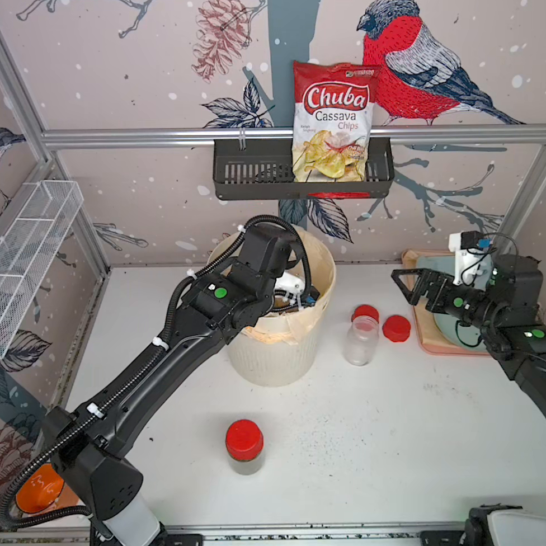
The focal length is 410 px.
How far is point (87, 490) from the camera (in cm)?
42.8
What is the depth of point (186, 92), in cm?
91.4
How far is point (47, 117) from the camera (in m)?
0.940
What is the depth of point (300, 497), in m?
0.828
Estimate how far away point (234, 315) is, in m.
0.502
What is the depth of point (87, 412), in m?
0.425
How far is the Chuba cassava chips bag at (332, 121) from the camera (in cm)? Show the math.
Edges: (292, 121), (371, 121)
True size ≈ 17.1 cm
Size in pixels = 371 - 292 = 79 px
Depth = focal length * true size / size in pixels = 410 * 17.1 / 79 = 88.7 cm
